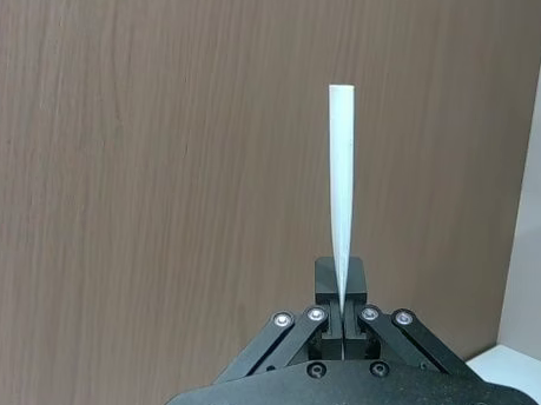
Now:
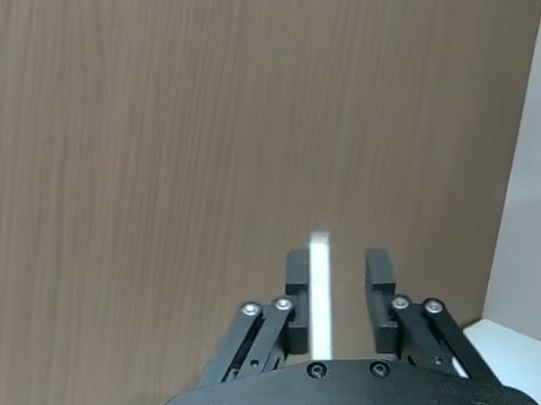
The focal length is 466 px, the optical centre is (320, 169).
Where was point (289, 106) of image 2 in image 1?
[292, 148]
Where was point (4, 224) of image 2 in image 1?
[32, 269]
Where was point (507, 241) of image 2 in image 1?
[519, 266]
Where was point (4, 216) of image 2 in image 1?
[32, 262]
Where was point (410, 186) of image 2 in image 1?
[416, 216]
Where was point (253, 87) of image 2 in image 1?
[258, 133]
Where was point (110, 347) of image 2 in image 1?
[127, 379]
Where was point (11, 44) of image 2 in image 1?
[39, 111]
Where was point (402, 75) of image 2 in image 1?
[403, 112]
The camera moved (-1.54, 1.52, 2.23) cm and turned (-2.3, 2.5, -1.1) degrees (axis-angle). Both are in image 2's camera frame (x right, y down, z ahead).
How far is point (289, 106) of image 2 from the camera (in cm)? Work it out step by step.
Same point in image 1: (292, 148)
Lens distortion: small
Corrected for the turn = (292, 148) rotated by (2.3, -2.5, 1.1) degrees = (272, 128)
Shift in y = 128 − 106 = 22 px
Pixels from centre = 128 − 169 = -41 px
Depth = (focal length × move down − pixels from centre × move ahead) ÷ shift = (466 × 1.52 − (-41) × 2.23) ÷ 22 = (708.32 − (-91.43)) ÷ 22 = 799.75 ÷ 22 = 36.4 cm
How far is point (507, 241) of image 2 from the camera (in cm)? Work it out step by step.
Same point in image 1: (519, 266)
Lens distortion: small
Corrected for the turn = (519, 266) rotated by (2.3, -2.5, 1.1) degrees = (492, 249)
Shift in x = 492 − 507 = -15 px
Pixels from centre = 492 − 320 = 172 px
Depth = (focal length × move right − pixels from centre × move ahead) ÷ shift = (466 × (-1.54) − 172 × 2.23) ÷ (-15) = (-717.64 − 383.56) ÷ (-15) = -1101.2 ÷ (-15) = 73.4 cm
